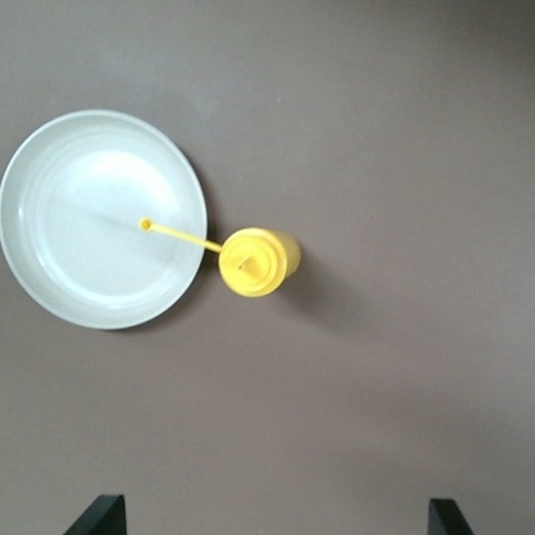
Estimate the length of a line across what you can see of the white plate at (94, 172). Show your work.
Physical size ~ 19.8 cm
Edges: (102, 111), (102, 327)
Size in the image = 327 - 111 = 216 px
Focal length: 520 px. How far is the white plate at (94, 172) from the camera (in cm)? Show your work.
Depth = focal length * physical size / size in the image = 520 * 19.8 / 216 = 47.7 cm
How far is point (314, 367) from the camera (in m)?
0.511
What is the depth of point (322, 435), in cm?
52.2
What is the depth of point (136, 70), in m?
0.479
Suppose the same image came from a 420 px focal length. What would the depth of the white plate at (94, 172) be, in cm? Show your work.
Depth = focal length * physical size / size in the image = 420 * 19.8 / 216 = 38.5 cm
